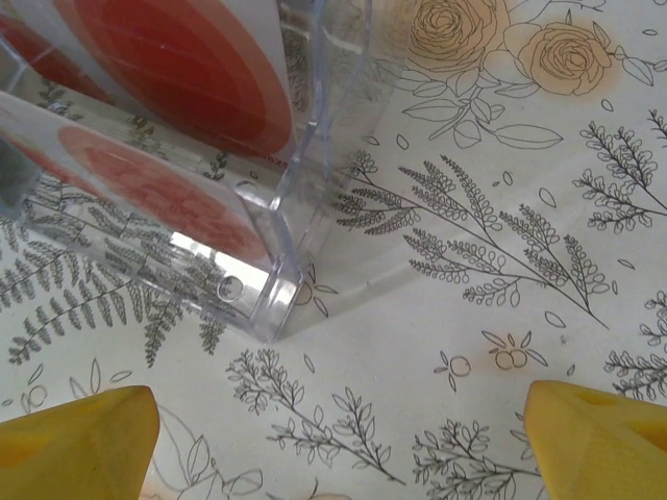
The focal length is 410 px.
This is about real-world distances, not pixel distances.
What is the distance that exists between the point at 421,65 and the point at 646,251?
0.297 feet

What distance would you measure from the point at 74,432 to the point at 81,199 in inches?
3.61

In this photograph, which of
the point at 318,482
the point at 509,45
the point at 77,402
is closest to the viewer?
the point at 77,402

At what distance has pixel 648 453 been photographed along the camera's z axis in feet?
0.201

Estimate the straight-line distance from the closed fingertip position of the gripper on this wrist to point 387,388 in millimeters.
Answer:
28

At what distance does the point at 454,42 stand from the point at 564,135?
1.87 inches

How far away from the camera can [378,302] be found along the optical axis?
122mm

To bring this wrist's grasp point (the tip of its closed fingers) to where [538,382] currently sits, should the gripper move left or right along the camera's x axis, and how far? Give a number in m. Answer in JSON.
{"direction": "right", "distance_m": 0.043}

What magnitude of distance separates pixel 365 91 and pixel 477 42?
42 mm

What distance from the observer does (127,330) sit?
12.7 cm

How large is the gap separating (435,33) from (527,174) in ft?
0.189

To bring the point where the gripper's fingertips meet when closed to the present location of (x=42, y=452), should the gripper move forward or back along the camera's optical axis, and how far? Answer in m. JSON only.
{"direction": "back", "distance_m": 0.029}

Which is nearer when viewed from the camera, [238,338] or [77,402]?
[77,402]

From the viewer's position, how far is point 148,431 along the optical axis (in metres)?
0.091

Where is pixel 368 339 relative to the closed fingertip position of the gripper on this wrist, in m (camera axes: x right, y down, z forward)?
(0.008, -0.009, 0.027)

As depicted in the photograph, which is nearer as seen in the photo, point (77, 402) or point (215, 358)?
point (77, 402)

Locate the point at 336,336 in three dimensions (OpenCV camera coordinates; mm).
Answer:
(0, 26, 121)

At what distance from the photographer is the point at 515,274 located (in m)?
0.121

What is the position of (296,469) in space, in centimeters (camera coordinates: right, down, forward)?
(-1.1, 6.3, 11.6)

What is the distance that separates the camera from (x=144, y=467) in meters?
0.090

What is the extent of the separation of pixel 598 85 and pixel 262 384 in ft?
0.465

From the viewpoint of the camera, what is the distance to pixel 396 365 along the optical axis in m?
0.119

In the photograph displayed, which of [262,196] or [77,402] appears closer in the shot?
[77,402]

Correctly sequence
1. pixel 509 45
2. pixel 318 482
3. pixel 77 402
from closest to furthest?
pixel 77 402
pixel 318 482
pixel 509 45

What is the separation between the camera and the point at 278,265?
12.2cm

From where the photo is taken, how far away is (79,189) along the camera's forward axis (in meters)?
0.137

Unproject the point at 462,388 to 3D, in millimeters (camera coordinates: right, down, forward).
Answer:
(36, 40, 116)
